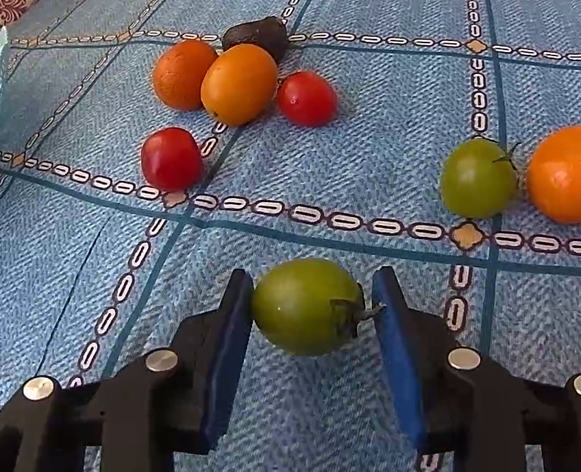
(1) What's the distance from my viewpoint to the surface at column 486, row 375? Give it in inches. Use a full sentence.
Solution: In this image, the depth of the surface at column 486, row 375 is roughly 2.8 inches.
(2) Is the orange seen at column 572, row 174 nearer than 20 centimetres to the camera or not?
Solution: yes
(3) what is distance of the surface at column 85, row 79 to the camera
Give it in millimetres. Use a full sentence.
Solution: From the viewpoint of this photo, the surface at column 85, row 79 is 257 millimetres away.
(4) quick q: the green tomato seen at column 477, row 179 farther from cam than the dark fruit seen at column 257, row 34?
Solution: no
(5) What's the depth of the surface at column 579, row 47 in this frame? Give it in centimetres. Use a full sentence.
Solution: The distance from the camera to the surface at column 579, row 47 is 18.7 centimetres.
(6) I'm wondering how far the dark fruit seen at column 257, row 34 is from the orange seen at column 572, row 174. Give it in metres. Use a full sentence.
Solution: The dark fruit seen at column 257, row 34 lies at a distance from the orange seen at column 572, row 174 of about 0.170 metres.
